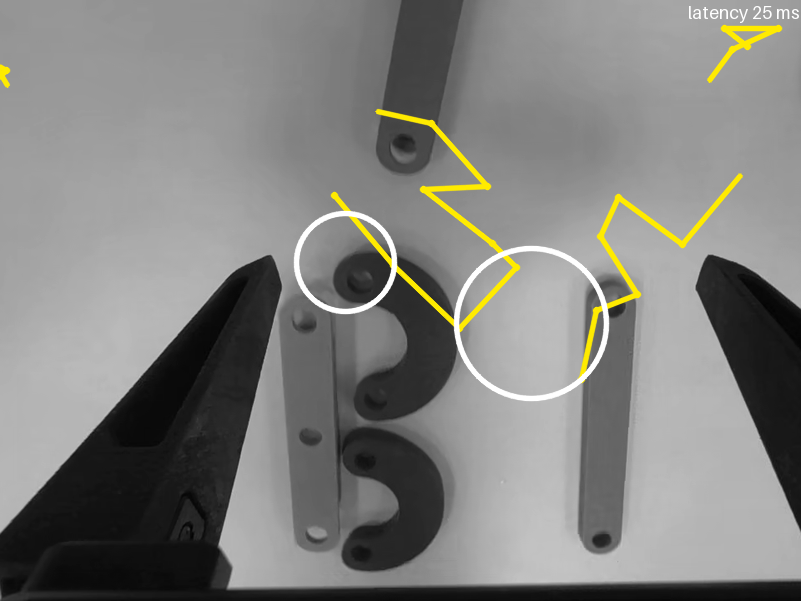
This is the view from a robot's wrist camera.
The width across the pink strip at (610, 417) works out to 2 cm.
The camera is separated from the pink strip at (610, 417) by 22 cm.
